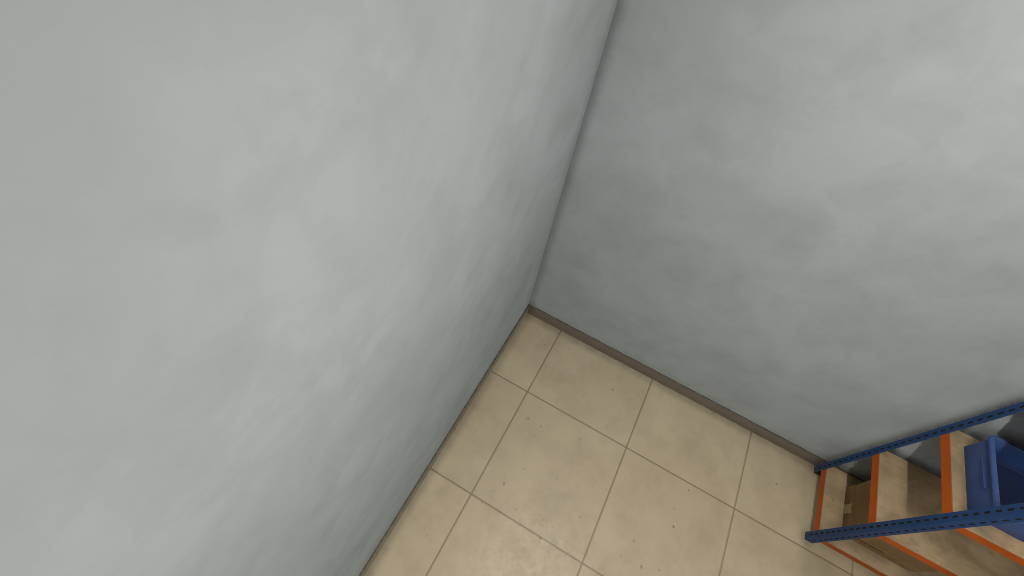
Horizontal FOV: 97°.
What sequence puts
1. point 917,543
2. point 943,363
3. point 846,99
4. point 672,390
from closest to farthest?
point 846,99
point 943,363
point 917,543
point 672,390

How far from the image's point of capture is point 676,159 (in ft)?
5.141

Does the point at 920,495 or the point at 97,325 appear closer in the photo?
the point at 97,325

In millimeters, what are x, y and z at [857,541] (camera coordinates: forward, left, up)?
(2181, -1665, -1222)

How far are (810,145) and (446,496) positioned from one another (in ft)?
6.697

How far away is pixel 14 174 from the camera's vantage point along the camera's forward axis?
0.269 metres

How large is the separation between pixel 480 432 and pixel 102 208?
220.0cm

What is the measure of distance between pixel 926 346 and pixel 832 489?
109.0 centimetres

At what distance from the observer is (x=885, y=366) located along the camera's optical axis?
1.775 metres

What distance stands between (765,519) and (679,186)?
181.0 cm

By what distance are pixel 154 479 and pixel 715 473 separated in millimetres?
2516

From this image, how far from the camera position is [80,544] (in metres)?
0.450

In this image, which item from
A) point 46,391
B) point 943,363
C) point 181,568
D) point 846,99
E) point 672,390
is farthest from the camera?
point 672,390

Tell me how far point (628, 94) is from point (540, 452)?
5.686ft

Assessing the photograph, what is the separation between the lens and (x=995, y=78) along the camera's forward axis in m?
1.035

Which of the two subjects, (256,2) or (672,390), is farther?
(672,390)

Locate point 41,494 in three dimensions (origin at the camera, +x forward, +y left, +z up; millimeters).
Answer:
(385, 400, -176)

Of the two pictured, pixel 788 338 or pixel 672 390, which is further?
pixel 672 390

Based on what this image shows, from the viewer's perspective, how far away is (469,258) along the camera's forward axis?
3.881ft

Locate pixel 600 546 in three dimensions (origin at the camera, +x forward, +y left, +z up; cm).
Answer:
(214.3, -41.9, -122.4)

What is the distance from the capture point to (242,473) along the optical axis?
0.665 metres

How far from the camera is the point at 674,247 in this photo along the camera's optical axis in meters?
1.856

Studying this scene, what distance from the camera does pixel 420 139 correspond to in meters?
0.672
